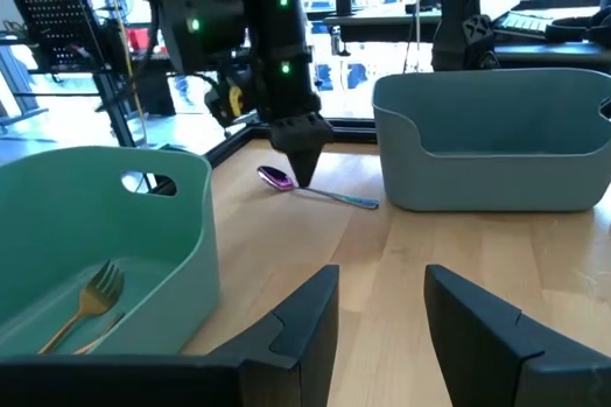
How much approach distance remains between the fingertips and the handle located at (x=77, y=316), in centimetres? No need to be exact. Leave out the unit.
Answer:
16
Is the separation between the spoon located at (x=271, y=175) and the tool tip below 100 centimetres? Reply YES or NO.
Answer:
YES
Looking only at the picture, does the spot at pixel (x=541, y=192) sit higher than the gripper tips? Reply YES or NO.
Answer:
YES
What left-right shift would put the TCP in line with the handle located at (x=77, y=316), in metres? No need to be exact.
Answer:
left by 0.23
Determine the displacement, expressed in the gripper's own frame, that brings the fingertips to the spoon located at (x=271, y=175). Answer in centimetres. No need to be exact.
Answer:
left by 11 / down by 7 / forward by 40
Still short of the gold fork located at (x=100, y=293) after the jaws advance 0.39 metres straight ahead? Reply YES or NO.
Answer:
NO
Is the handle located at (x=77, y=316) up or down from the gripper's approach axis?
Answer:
down
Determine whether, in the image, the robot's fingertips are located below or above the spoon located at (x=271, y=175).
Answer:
below
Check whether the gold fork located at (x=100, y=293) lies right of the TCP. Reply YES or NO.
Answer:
NO
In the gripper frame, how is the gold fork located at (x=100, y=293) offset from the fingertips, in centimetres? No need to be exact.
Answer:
left by 22 / down by 12 / forward by 18
